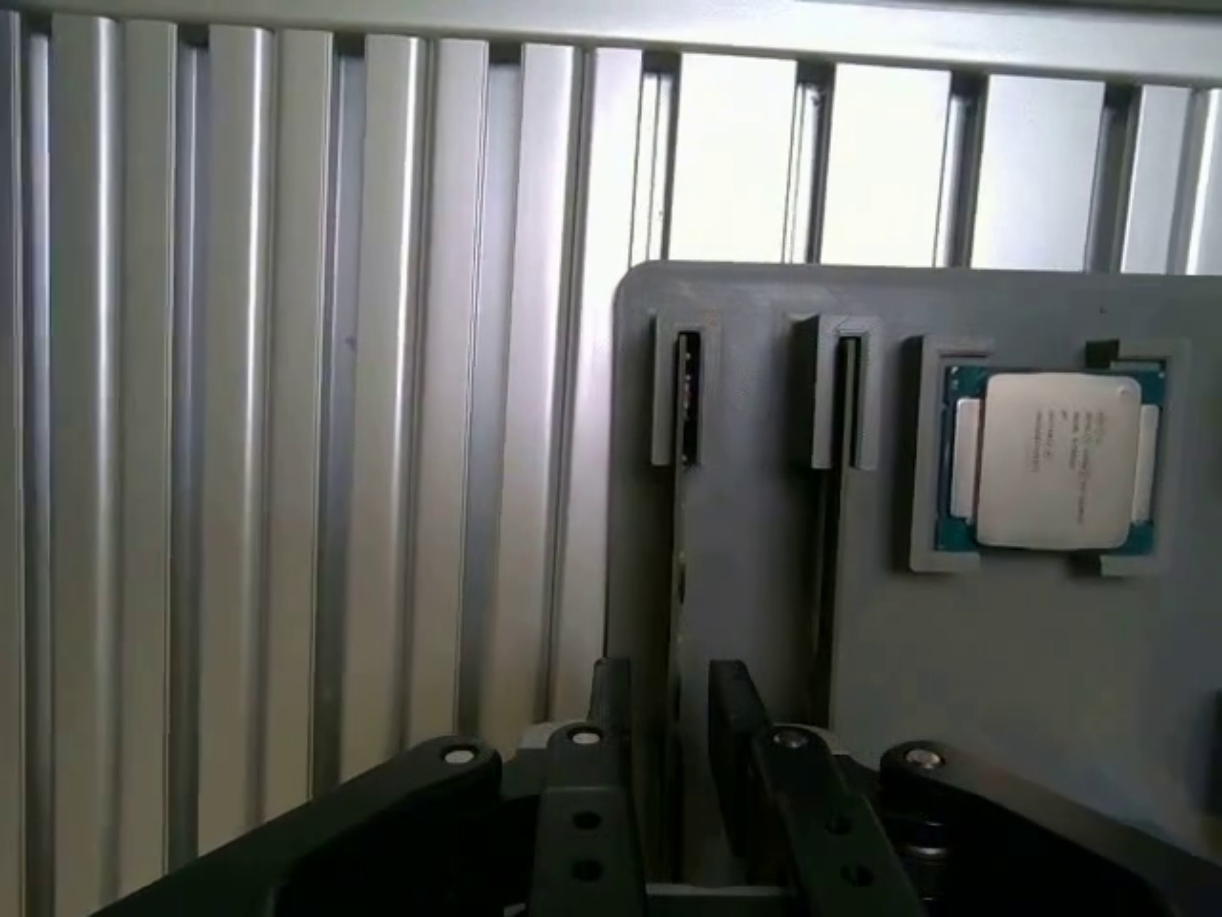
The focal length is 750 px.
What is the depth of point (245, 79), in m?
0.196
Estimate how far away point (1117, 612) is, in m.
0.195
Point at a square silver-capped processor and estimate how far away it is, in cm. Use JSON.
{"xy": [1058, 438], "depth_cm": 17.7}
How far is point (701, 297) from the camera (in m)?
0.190
